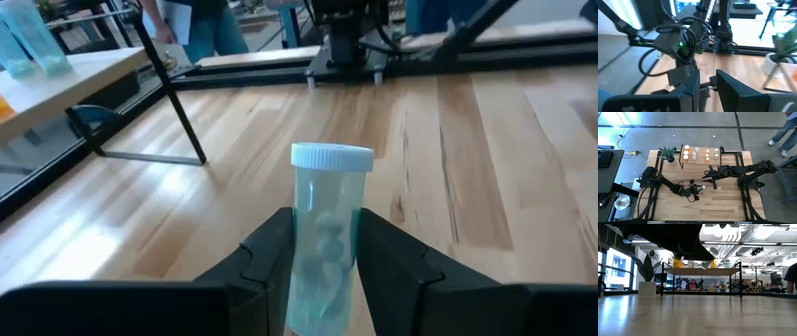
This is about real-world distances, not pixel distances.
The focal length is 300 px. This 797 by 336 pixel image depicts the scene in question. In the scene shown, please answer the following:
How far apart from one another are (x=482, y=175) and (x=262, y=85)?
0.40 meters

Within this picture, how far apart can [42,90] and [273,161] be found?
0.713ft

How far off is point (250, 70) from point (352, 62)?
218 mm

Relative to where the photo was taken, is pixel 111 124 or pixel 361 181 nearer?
pixel 361 181

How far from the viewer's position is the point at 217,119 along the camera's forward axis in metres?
0.48

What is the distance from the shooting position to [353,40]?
1.516 feet

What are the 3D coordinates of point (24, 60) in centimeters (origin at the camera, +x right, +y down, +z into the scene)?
(-28.7, -11.5, 31.1)

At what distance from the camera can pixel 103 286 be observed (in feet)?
0.11

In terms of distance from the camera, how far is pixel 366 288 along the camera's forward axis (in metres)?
0.09

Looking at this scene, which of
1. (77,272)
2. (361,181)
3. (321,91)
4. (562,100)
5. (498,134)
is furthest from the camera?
(321,91)

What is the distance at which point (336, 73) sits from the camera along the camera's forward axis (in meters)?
0.48

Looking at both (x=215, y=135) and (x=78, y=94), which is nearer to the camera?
(x=78, y=94)

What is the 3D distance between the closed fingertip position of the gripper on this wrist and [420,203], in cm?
18.1

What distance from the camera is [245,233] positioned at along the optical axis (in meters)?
0.28

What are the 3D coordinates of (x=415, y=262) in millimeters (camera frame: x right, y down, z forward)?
(26, 21, 68)

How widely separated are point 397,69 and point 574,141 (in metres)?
0.24

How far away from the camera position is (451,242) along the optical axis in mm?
228

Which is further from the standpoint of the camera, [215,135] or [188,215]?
[215,135]

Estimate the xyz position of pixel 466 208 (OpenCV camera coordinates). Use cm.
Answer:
(13.7, 3.2, 24.9)

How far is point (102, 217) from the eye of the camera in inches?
13.29

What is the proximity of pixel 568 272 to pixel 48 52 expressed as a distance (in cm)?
45.0

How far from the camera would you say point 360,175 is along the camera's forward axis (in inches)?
3.71

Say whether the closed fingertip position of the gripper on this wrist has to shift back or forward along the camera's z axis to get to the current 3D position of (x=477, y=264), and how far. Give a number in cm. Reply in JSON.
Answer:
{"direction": "forward", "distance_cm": 10.1}

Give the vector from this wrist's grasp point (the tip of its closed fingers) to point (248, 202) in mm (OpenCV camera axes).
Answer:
(-63, 13, 200)

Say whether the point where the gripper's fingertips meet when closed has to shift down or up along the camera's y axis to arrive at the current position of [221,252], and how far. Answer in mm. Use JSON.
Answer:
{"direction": "down", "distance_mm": 53}

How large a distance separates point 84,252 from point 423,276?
0.34m

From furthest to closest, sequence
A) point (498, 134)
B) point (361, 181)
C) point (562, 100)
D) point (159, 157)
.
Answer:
point (159, 157) → point (562, 100) → point (498, 134) → point (361, 181)
